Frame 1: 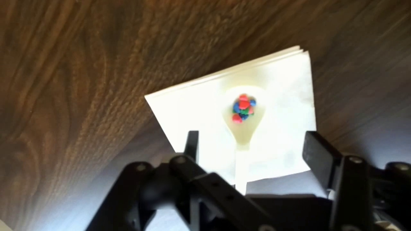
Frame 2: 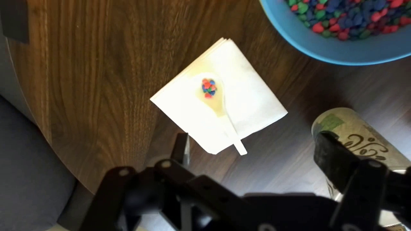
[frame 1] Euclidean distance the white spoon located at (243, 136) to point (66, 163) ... 0.172m.
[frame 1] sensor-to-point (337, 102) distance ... 0.191m.
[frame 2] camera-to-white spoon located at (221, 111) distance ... 0.294m.
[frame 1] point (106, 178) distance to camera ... 0.242m.
